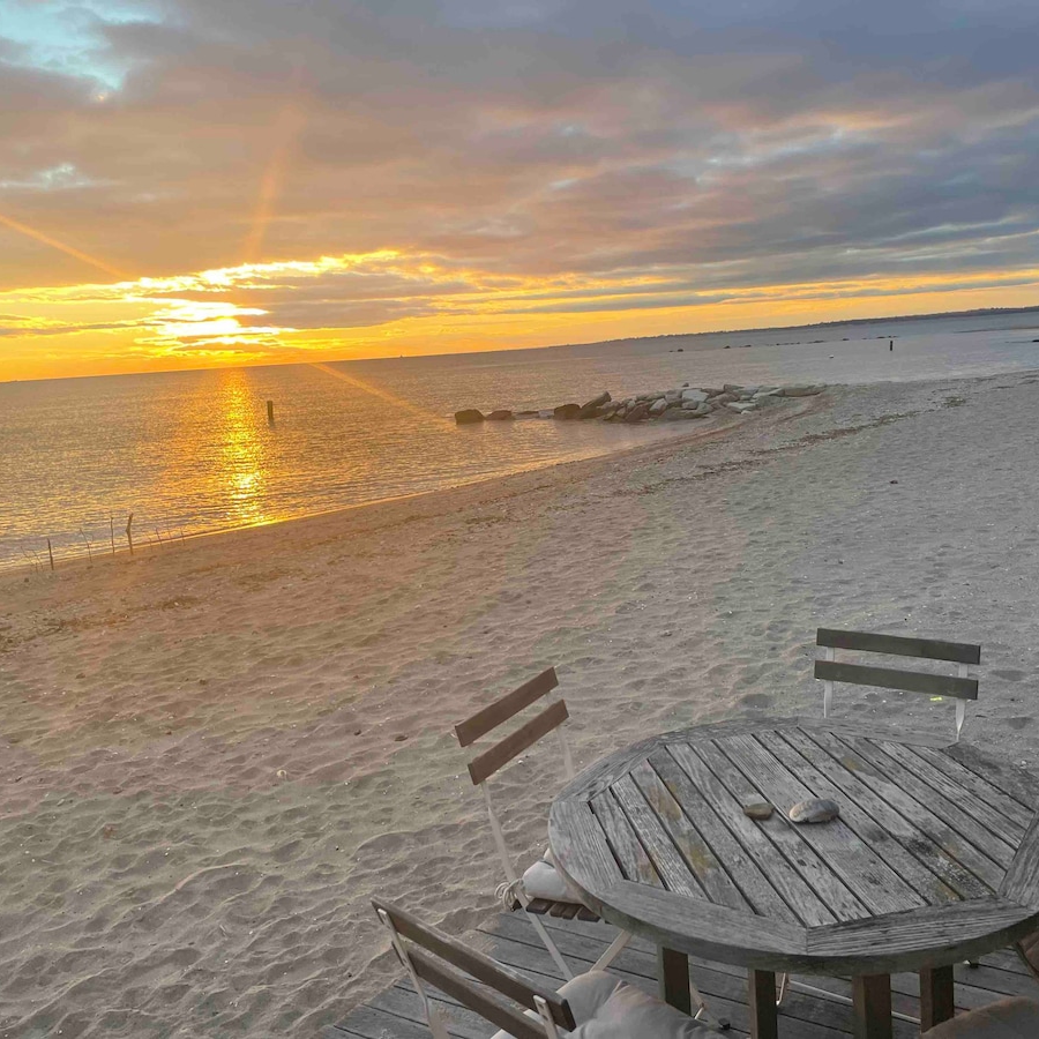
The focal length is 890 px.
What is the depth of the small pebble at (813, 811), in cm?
270.7
